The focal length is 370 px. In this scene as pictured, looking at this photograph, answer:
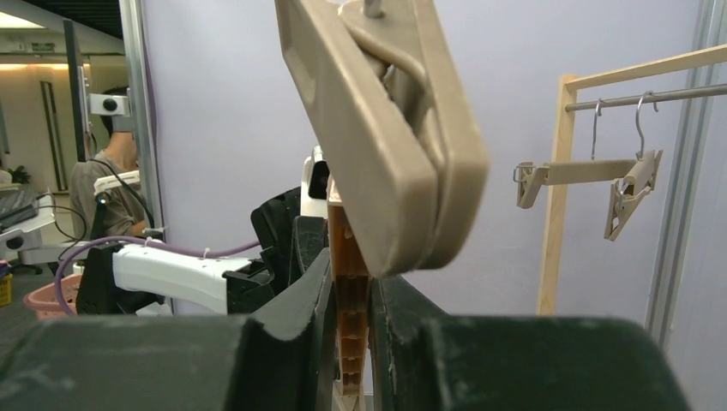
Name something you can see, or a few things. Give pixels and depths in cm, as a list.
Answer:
- ribbed bar (350, 291): 10.7 cm
- closed clip (386, 137): 5.6 cm

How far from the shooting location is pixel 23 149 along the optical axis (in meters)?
4.309

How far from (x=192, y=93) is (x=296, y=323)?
0.741 metres

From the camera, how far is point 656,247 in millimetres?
735

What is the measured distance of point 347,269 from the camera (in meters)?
0.103

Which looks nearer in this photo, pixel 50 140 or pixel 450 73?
pixel 450 73

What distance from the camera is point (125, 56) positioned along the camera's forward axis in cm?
67.0

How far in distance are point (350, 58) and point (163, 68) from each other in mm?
766

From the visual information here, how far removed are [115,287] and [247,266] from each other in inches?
7.81

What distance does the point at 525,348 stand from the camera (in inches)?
1.26

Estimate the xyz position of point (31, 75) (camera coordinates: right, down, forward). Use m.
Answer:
(-3.739, -1.535, 4.189)

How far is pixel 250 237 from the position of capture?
75.8 cm

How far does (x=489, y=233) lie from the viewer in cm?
74.1

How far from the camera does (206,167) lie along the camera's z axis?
0.731 metres

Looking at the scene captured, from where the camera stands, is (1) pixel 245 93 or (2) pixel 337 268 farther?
(1) pixel 245 93

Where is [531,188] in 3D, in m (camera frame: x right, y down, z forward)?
(0.210, -0.026, 0.451)

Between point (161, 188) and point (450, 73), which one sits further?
point (161, 188)

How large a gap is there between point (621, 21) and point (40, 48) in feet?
18.832
